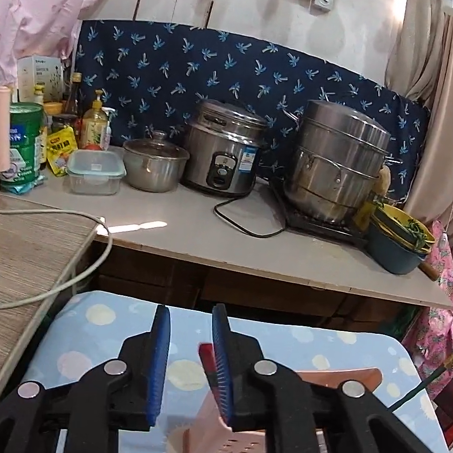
The rice cooker width? (Unit: millimeters) Answer in JSON.
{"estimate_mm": 220}
Hey, which is nearer the camera, the rice cooker or the steel steamer pot at pixel column 342, row 147? Answer in JSON.
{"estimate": "steel steamer pot"}
what depth is the pink perforated utensil basket at
(Unit: millimeters) Answer in JSON.
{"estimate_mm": 203}
Based on this photo, what's the distance between the pink perforated utensil basket at pixel column 214, row 450 and the rice cooker at pixel column 225, row 141? (Unit: millimeters) Answer in JSON.
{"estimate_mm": 718}
